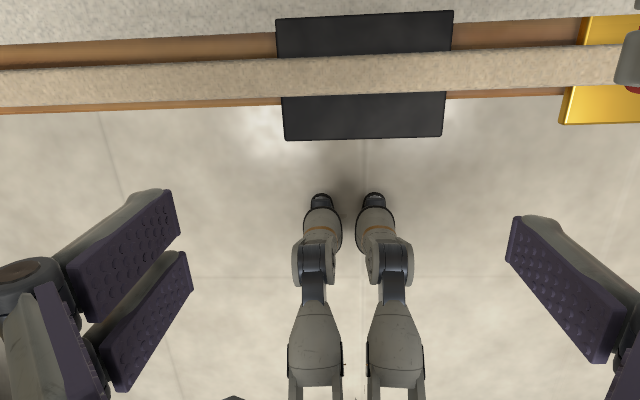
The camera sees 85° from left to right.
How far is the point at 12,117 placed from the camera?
1081mm

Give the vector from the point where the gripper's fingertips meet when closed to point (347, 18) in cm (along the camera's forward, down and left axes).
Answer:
(14.1, -15.5, -1.3)

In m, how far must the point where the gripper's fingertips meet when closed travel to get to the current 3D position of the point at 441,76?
0.21

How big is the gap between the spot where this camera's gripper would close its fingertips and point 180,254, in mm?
62

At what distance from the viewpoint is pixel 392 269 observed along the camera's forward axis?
73.1 cm

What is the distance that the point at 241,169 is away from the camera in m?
1.11

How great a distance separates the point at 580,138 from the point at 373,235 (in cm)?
68.6

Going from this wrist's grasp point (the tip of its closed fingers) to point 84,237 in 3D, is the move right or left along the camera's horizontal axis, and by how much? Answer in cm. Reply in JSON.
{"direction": "left", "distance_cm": 7.1}

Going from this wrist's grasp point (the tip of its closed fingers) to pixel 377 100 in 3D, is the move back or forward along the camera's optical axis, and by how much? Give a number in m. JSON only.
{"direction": "forward", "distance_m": 0.165}

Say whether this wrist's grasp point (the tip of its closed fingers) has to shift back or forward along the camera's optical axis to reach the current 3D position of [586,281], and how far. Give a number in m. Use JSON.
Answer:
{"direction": "back", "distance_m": 0.042}

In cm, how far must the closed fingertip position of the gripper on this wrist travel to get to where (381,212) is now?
93.8

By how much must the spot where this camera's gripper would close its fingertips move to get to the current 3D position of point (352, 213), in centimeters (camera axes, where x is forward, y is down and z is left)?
(102.9, 3.0, -9.9)

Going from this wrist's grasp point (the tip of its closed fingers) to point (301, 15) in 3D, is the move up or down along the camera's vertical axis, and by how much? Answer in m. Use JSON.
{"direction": "up", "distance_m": 0.158}

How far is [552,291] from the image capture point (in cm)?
10.2

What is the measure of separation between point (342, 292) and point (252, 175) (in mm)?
544

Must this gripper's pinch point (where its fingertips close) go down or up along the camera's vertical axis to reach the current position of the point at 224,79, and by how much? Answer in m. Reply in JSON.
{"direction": "up", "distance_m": 0.114}

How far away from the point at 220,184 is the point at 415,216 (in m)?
0.64

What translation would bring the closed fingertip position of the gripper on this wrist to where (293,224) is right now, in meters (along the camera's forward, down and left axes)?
(1.057, 0.068, 0.098)

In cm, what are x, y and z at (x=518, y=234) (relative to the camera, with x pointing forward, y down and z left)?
(12.0, 1.2, -6.7)

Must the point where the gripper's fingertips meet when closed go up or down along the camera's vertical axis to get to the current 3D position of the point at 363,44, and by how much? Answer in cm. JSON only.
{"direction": "up", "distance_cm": 13.8}
